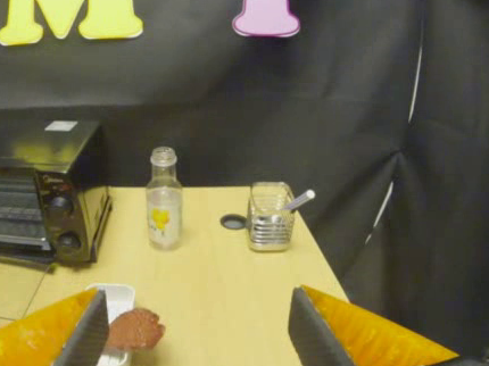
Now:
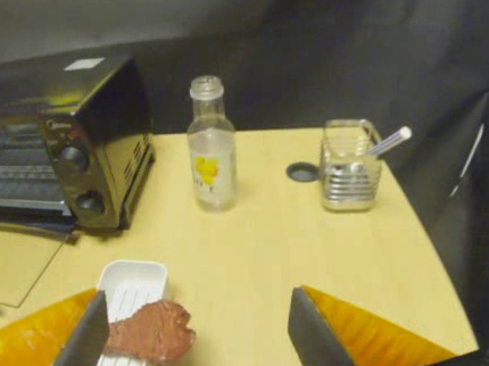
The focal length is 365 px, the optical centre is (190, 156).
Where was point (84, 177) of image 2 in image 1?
[68, 221]
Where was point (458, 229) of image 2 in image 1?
[375, 266]
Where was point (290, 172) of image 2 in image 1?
[223, 221]
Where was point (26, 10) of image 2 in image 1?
[3, 63]
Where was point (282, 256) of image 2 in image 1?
[219, 285]
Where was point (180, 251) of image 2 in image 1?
[139, 280]
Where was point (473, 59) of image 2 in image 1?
[385, 127]
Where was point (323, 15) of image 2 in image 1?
[258, 89]
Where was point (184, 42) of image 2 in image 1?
[140, 109]
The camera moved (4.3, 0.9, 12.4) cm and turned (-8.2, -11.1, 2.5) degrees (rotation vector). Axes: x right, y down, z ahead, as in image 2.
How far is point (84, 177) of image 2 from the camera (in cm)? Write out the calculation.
Match in image 1: (68, 221)
Lens distortion: too large to triangulate
Depth ≈ 38.5 cm
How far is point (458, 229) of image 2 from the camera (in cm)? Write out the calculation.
Match in image 1: (375, 266)
Lens distortion: too large to triangulate
Depth ≈ 72.3 cm
